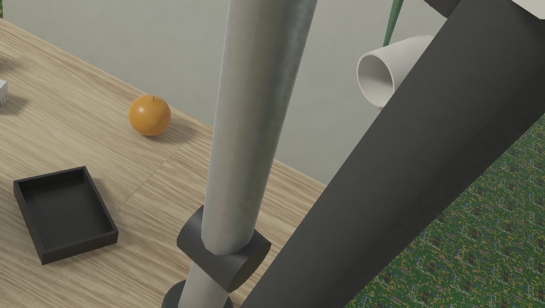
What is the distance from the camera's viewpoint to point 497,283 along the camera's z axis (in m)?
2.125

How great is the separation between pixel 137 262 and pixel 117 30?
812mm

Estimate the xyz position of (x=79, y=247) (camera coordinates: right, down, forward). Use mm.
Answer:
(-259, 125, 728)

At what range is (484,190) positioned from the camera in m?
2.536

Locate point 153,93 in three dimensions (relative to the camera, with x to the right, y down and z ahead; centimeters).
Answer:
(-32.2, -16.4, 146.3)

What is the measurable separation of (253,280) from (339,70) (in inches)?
23.28

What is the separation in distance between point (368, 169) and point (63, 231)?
0.584 meters

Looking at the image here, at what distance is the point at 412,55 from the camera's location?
72.3 cm

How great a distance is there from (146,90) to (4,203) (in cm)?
74.7

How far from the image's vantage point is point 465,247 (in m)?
2.221

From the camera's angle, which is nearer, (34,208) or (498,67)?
(498,67)

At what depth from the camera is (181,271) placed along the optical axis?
0.768m

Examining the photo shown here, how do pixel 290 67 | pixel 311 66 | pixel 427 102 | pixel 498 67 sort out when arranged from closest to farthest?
pixel 498 67, pixel 427 102, pixel 290 67, pixel 311 66

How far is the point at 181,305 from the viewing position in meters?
0.670

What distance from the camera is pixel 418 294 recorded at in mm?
1968

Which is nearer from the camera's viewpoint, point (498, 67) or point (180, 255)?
point (498, 67)

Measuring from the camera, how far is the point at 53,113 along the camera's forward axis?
0.912 meters

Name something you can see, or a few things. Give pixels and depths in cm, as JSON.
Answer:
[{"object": "tray", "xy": [64, 213], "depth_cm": 77.4}]
